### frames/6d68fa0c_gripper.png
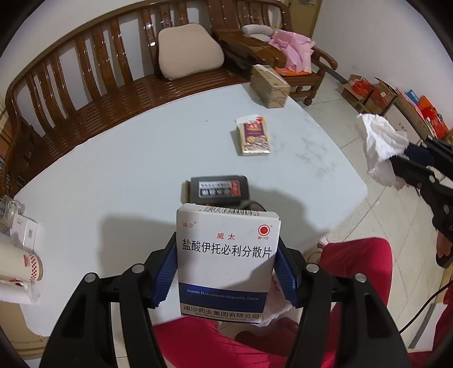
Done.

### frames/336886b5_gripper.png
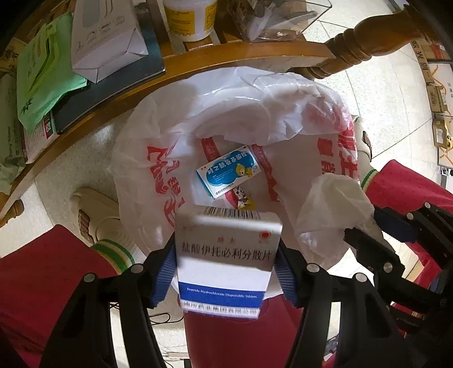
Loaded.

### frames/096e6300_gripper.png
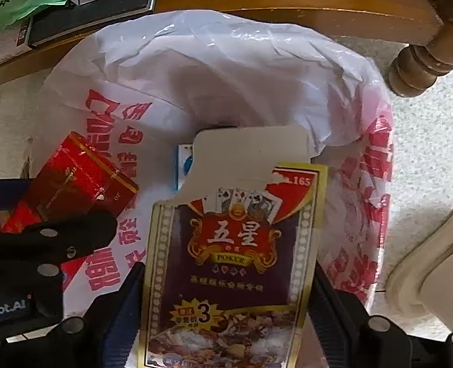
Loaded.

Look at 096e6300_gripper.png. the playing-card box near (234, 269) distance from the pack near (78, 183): 9.3 cm.
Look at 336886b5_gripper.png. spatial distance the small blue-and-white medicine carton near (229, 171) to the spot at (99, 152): 28.2 cm.
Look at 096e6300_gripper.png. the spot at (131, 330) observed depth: 8.5 cm.
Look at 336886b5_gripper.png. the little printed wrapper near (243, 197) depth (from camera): 33.7 cm.
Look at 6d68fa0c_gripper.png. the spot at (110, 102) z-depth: 79.0 cm.
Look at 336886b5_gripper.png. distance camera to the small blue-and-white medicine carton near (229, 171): 30.5 cm.
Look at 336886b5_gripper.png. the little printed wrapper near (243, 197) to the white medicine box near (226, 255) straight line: 24.7 cm.
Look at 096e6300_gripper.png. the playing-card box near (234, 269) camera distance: 9.4 cm.
